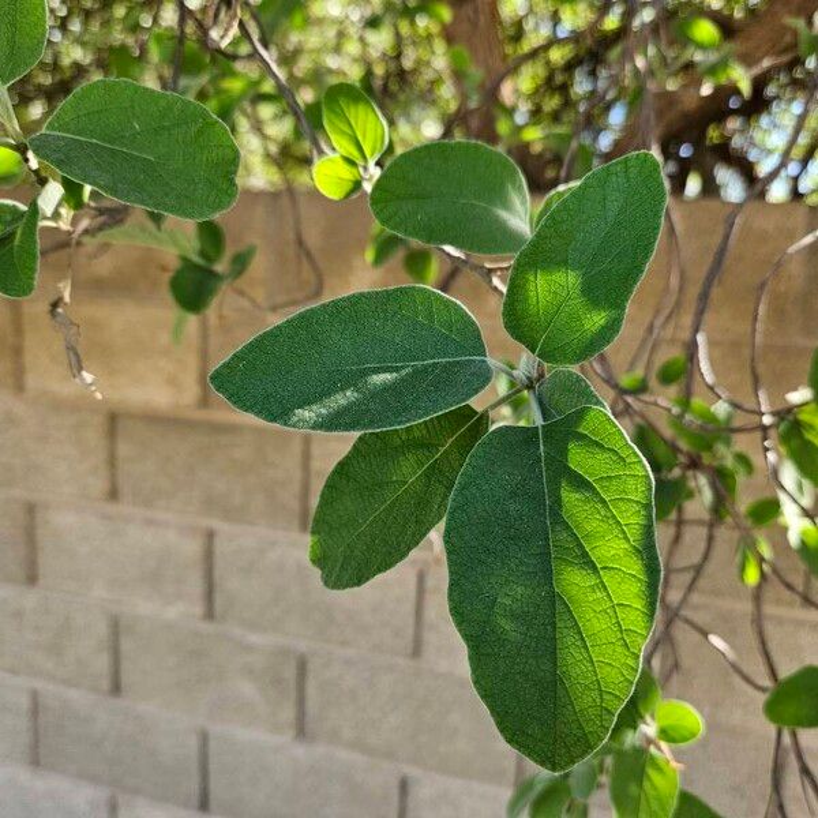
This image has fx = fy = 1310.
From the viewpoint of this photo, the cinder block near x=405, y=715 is 2.28 meters away.
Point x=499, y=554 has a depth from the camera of 1.05 meters.
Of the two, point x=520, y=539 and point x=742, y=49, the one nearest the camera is point x=520, y=539.
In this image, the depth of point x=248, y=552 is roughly 2.28 meters.
